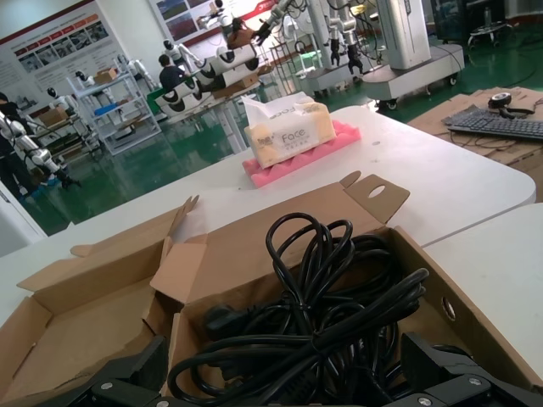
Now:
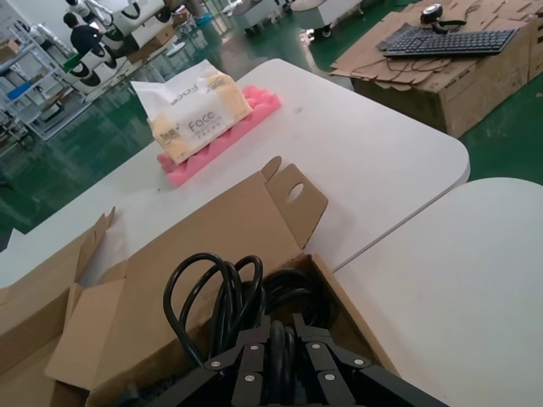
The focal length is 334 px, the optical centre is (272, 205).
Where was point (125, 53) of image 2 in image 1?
[211, 89]
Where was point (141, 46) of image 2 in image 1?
[227, 85]
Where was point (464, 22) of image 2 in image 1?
[532, 112]
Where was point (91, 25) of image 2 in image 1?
[179, 66]
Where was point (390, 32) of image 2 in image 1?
[457, 111]
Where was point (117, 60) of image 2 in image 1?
[203, 94]
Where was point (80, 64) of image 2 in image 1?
[172, 91]
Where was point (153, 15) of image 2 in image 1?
[244, 63]
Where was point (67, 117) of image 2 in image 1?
[136, 139]
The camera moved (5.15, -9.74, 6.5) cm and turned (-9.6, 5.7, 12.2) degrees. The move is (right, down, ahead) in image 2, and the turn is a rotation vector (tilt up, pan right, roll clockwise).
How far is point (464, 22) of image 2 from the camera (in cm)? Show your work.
In image 1: (532, 112)
Lens distortion: small
Without the rotation = (532, 112) rotated by (9.6, -5.7, -12.2) degrees = (468, 6)
Disparity in y = 6 - 22 = -16 px
Pixels from centre = 6 - 205 = -199 px
Depth = (focal length × move down - pixels from centre × move ahead) / disparity = (334 × (-9.74) - (-199) × 6.5) / (-16) = (-3253.16 - (-1293.5)) / (-16) = -1959.66 / (-16) = 122.5 cm
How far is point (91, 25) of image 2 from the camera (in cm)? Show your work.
In image 1: (179, 66)
Lens distortion: small
Without the rotation = (179, 66) rotated by (9.6, -5.7, -12.2) degrees = (95, 18)
Disparity in y = 18 - 25 = -7 px, too small to triangulate
Estimated depth ≈ 532.0 cm
